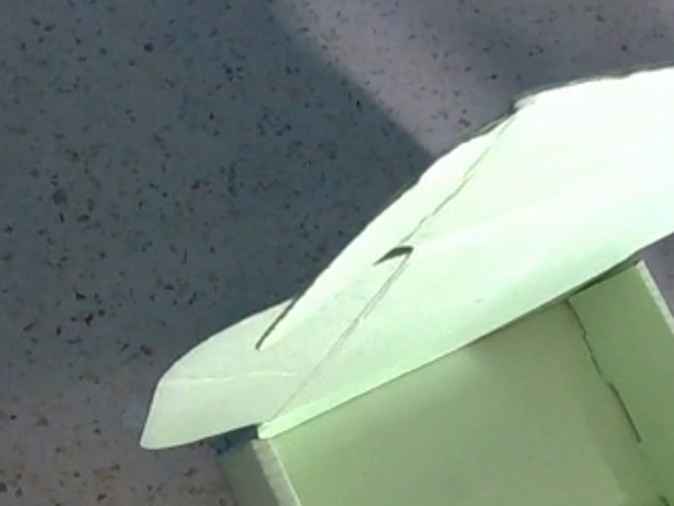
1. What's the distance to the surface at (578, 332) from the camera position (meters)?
0.308
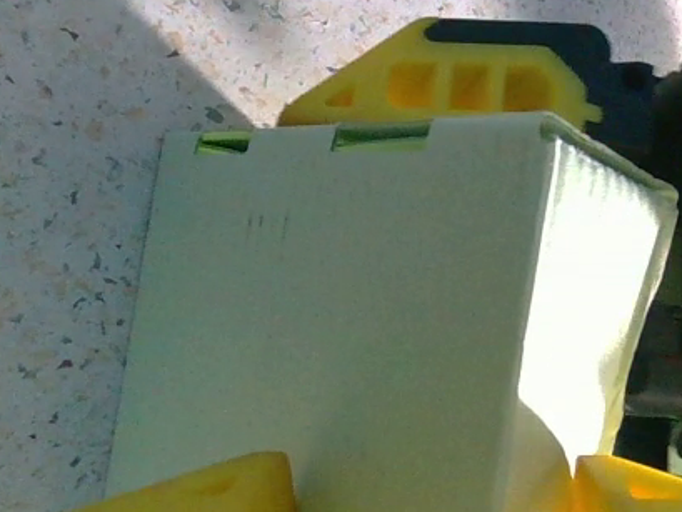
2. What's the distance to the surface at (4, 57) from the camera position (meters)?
0.127
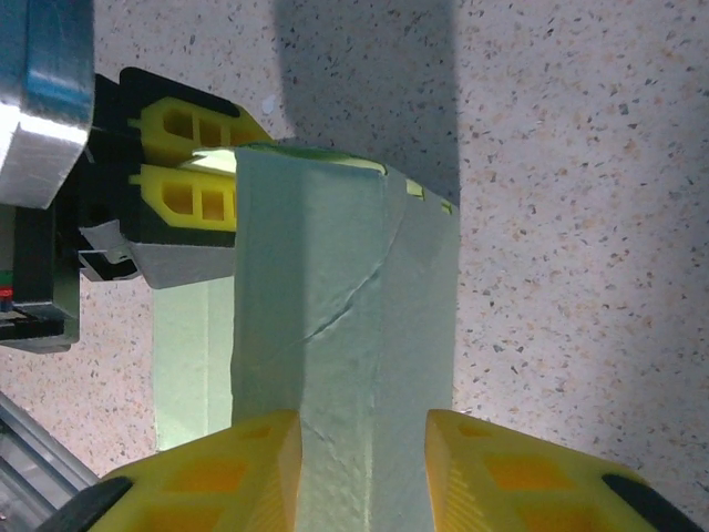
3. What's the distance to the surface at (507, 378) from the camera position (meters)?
0.201
